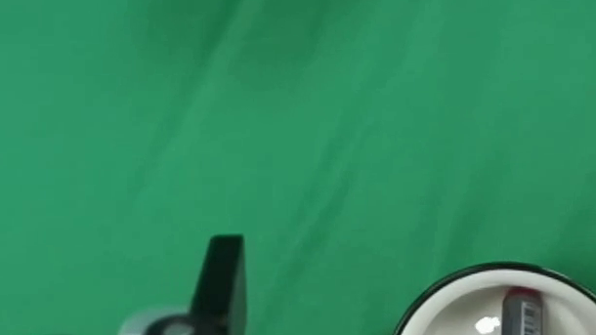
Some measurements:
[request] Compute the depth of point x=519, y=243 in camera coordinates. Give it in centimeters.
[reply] Around 34.8 centimeters.
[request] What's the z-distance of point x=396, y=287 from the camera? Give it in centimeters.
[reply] 36.3 centimeters, roughly.
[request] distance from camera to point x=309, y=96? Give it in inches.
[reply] Somewhere near 15.5 inches.
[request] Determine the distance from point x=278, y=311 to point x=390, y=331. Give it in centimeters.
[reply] ~6.0 centimeters
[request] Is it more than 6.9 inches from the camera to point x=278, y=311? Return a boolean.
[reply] true
